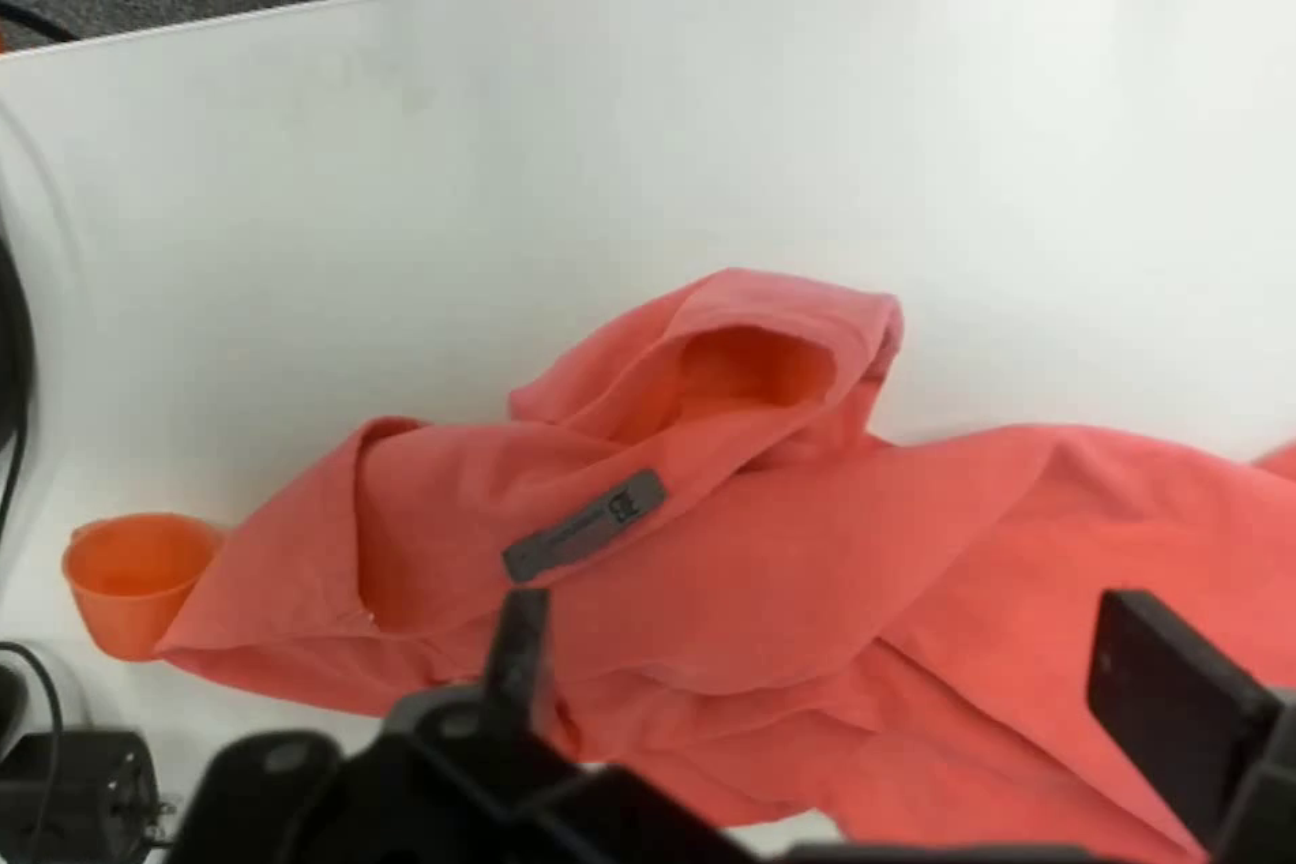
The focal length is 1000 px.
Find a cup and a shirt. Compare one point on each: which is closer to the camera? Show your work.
Cup: pixel (119, 622), depth: about 40.0 cm
Shirt: pixel (878, 544), depth: about 35.3 cm
Comparison: 35.3 < 40.0
Answer: shirt
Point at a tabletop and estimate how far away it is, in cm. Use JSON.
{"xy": [293, 271], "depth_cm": 39.4}
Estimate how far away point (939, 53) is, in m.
0.337
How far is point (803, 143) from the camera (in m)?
0.353
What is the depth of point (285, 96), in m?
0.370
